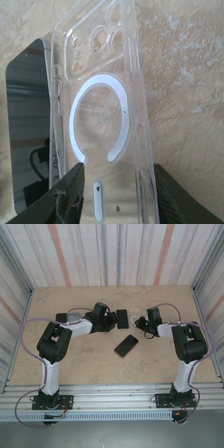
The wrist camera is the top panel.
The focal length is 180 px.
Between the phone at (27,121) and the point at (170,110), what's the distance (inches)?
5.0
Which object lies further away from the lens, the point at (46,108) or the point at (193,20)?
point at (46,108)
Compared with the phone at (27,121), is the point at (170,110) closer to the camera? Return a boolean.
true
Tell me how far into the scene the point at (208,121) sits, measured from the camera. (in inches)
3.4
